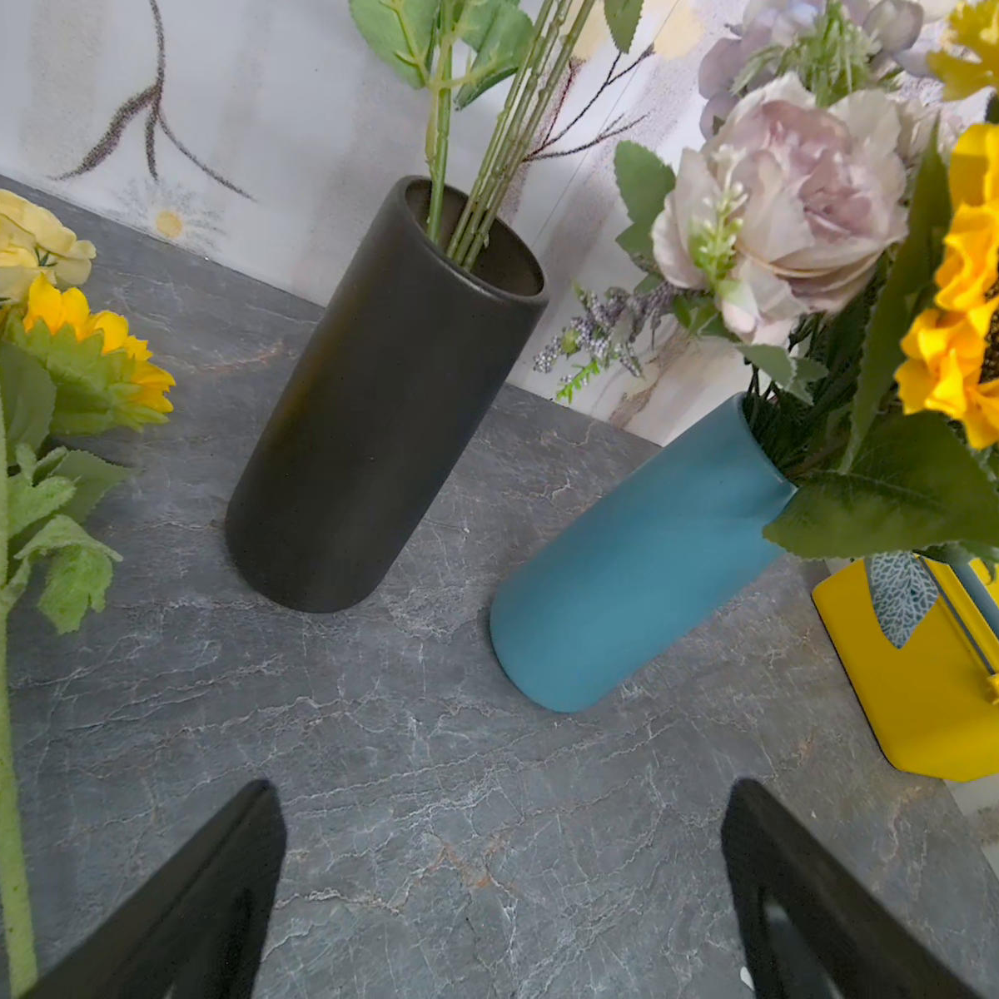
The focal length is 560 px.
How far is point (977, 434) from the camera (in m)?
0.124
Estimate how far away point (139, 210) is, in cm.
43.5
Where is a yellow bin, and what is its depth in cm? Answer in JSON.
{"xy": [958, 719], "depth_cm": 52.3}
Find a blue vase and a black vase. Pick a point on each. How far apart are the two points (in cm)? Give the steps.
Blue vase: pixel (663, 549), depth ≈ 28.2 cm
Black vase: pixel (419, 338), depth ≈ 20.8 cm
Difference in the image plane ≈ 13.9 cm
Depth difference = 28.2 - 20.8 = 7.4 cm
Straight-line distance = sqrt(difference in the image plane^2 + depth difference^2) = sqrt(13.9^2 + 7.4^2) = 15.7 cm
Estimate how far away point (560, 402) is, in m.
0.645
